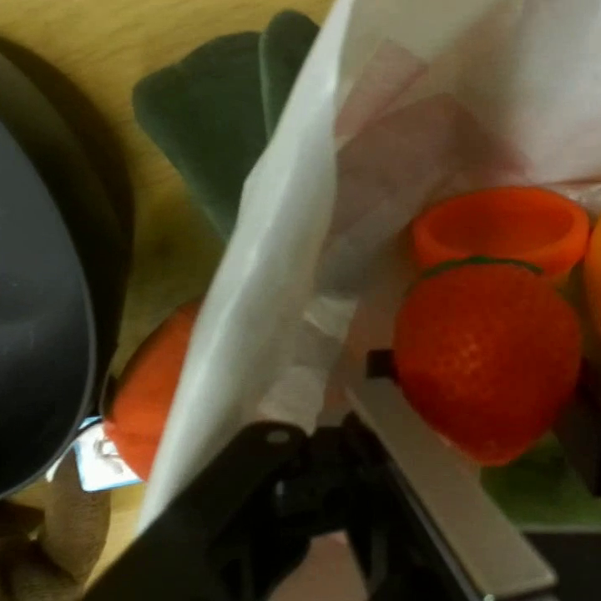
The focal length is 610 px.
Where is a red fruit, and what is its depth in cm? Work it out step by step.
Location: (486, 339)
Endpoints: (420, 280), (553, 423)
Size in pixels = sqrt((553 - 420)^2 + (423 - 280)^2) = 195 px
Actual size ≈ 4.3 cm
Depth = focal length * actual size / size in pixels = 610 * 4.3 / 195 = 13.5 cm
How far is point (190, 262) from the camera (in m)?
0.230
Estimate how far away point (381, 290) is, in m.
0.189
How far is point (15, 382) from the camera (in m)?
0.244
